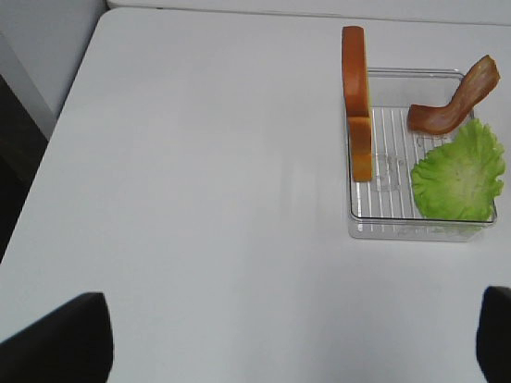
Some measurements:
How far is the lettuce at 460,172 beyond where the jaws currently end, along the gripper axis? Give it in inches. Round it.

14 inches

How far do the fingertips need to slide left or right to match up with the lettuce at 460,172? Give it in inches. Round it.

right by 7 inches

